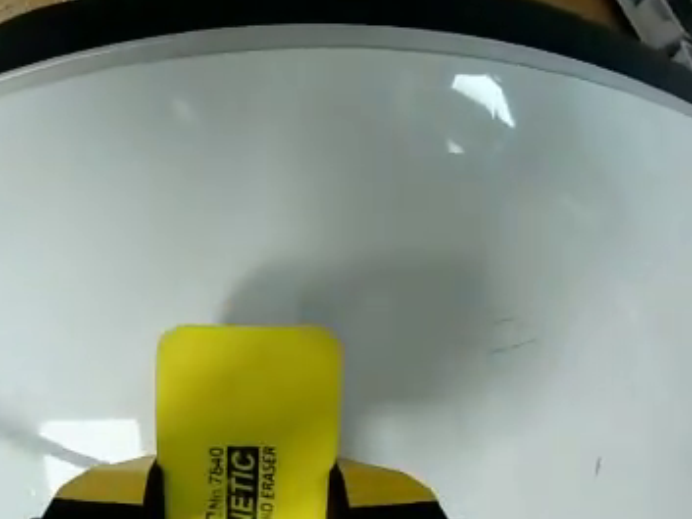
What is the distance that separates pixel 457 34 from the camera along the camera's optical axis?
20.5cm

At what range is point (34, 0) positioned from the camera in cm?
88.6

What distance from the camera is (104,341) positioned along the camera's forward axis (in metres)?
0.14

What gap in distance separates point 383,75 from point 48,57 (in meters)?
0.17

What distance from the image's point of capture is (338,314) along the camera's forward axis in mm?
163

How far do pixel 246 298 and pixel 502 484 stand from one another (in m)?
0.15

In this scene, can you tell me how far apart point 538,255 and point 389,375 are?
0.314 feet

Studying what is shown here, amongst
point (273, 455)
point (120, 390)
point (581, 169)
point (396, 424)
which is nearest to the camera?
point (273, 455)

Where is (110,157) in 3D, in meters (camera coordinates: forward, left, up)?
(0.152, 0.098, 0.046)

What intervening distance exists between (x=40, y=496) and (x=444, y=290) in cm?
20.0

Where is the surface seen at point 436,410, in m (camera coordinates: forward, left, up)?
(0.166, -0.041, -0.063)

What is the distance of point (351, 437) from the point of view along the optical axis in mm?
157

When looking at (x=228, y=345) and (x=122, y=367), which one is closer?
(x=228, y=345)

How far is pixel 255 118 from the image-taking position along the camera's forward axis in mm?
169

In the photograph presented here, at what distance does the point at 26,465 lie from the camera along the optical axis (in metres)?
0.12

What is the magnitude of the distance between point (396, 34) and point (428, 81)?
0.03 meters

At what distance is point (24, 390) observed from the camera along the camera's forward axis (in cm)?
12.7

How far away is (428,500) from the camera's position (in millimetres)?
79

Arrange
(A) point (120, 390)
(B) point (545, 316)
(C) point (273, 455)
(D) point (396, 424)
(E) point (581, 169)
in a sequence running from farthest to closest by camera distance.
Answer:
1. (E) point (581, 169)
2. (B) point (545, 316)
3. (D) point (396, 424)
4. (A) point (120, 390)
5. (C) point (273, 455)

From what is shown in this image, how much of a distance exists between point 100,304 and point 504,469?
0.644 ft

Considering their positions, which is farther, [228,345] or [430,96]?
[430,96]

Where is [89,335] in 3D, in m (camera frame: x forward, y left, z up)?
(0.139, 0.101, -0.030)

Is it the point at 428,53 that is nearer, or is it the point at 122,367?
the point at 122,367
